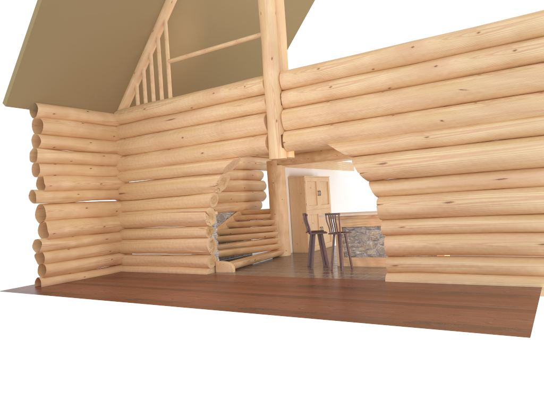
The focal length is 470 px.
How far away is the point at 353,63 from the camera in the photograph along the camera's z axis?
934 centimetres

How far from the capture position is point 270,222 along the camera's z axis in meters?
14.3

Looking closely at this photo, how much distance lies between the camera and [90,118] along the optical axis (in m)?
12.4

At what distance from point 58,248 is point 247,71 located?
8554mm

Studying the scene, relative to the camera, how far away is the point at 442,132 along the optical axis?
27.9ft

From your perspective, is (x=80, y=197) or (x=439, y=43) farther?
(x=80, y=197)

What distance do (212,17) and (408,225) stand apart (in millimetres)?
8560

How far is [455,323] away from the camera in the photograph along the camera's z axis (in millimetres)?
5885

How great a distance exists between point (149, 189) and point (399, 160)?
673 cm

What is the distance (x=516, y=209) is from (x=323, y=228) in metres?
8.21

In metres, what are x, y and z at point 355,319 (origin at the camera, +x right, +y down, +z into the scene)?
(1.13, 1.57, 6.42)

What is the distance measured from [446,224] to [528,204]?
136cm

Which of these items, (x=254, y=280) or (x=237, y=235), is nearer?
(x=254, y=280)

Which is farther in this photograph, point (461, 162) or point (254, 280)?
point (254, 280)

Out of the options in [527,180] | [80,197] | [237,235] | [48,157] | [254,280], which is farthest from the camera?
[237,235]

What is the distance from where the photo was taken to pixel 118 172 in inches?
518

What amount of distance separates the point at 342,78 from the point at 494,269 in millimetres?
4615

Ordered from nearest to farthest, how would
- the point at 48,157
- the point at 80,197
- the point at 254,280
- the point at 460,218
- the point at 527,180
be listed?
the point at 527,180 → the point at 460,218 → the point at 254,280 → the point at 48,157 → the point at 80,197

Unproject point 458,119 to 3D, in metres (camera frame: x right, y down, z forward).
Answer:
(3.28, -1.49, 8.30)

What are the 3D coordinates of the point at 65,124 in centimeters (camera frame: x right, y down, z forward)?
(-515, -198, 1173)

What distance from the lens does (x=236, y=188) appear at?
14.7m

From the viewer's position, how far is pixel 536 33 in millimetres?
7731

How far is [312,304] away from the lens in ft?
24.5
